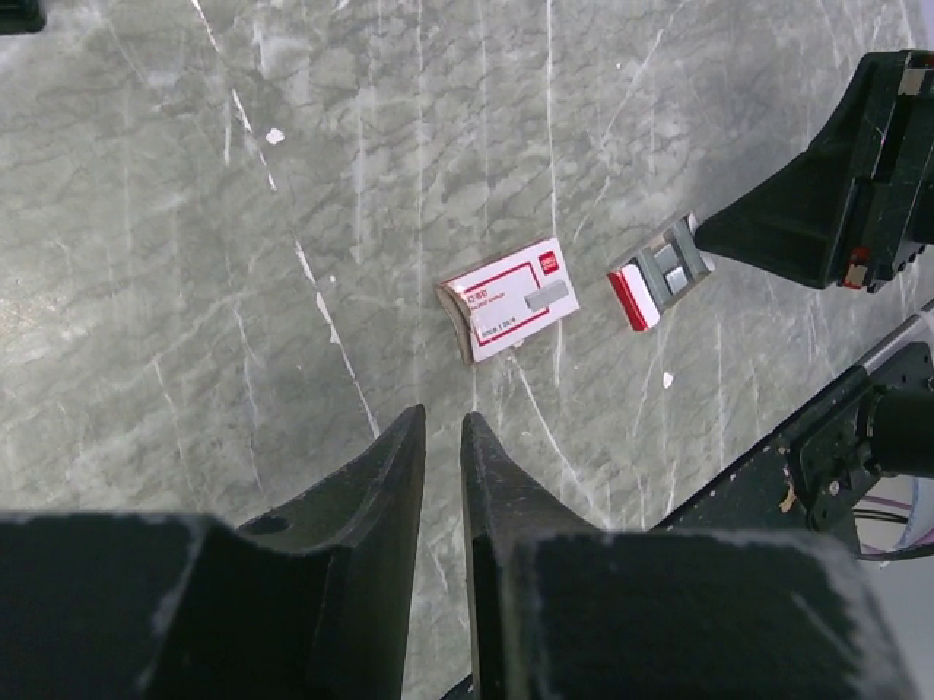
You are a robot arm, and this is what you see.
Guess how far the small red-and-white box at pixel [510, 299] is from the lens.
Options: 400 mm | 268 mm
268 mm
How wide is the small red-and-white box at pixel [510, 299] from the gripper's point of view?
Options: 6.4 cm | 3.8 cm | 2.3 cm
3.8 cm
